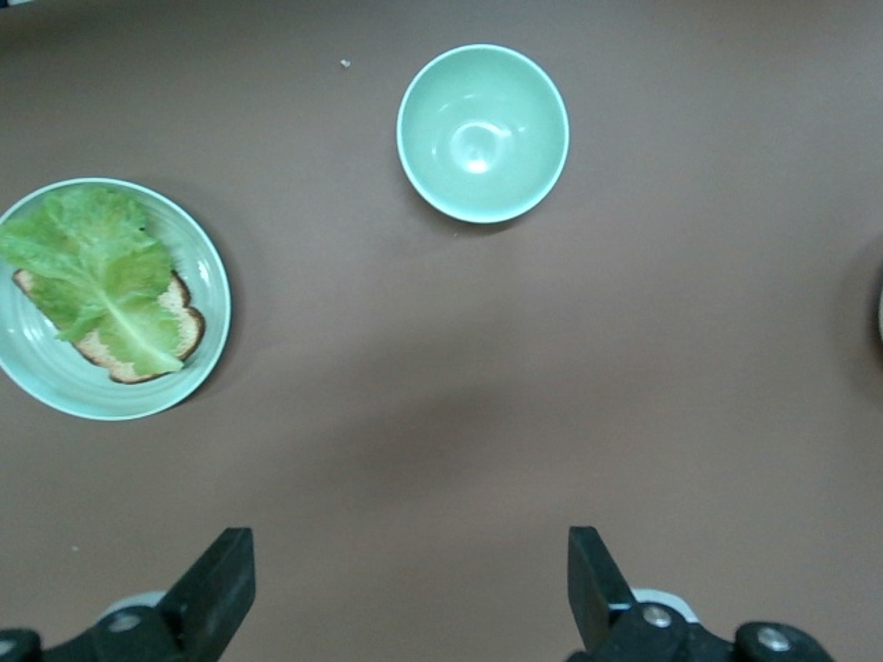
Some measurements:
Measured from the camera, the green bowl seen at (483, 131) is 452 millimeters away.
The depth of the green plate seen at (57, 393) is 446 millimeters.
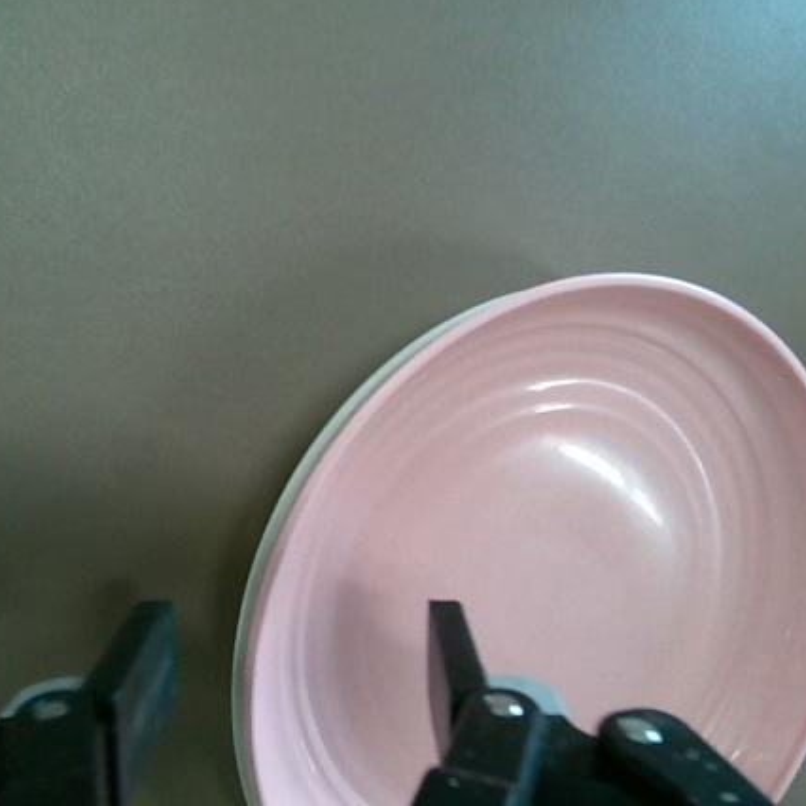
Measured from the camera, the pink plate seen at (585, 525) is 195 millimeters away.
